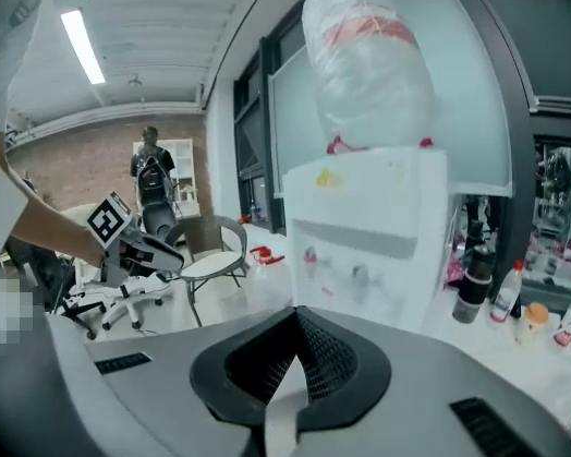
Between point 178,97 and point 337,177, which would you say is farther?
point 178,97

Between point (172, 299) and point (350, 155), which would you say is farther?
point (172, 299)

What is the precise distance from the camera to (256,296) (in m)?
0.818

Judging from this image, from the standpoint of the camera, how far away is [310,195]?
0.928 feet

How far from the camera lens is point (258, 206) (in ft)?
7.137

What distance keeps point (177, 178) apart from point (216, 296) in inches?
87.63

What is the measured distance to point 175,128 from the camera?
7.970 ft

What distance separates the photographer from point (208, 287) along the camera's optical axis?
1438mm

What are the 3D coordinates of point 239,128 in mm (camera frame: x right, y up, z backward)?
(-655, 1356, -2023)

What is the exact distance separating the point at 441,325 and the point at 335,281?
44.2cm

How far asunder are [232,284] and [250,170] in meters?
1.284

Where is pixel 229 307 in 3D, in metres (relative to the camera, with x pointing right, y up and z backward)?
(-0.423, -0.578, -1.145)

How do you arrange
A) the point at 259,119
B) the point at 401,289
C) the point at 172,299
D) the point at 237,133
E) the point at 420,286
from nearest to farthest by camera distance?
the point at 420,286 < the point at 401,289 < the point at 172,299 < the point at 259,119 < the point at 237,133

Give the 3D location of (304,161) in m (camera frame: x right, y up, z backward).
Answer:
(0.141, 0.515, -1.212)

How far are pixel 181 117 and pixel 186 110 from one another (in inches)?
7.17

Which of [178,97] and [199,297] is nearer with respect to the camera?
[199,297]

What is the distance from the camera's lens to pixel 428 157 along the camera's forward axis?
123 mm

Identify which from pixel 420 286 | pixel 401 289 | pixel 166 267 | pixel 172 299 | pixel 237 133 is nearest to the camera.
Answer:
pixel 420 286

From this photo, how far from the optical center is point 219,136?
2.024 m

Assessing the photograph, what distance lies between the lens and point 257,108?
5.296ft

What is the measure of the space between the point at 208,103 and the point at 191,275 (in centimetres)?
298.7

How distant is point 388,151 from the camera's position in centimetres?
15.6

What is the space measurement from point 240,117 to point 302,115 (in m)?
1.176
